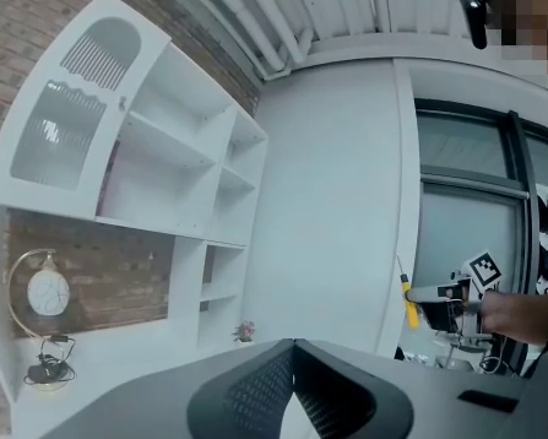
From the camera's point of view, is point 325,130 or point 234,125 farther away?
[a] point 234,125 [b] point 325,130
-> b
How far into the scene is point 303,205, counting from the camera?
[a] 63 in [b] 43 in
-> b
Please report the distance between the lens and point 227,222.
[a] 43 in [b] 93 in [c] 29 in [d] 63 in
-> a
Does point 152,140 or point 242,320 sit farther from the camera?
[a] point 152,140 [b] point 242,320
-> b
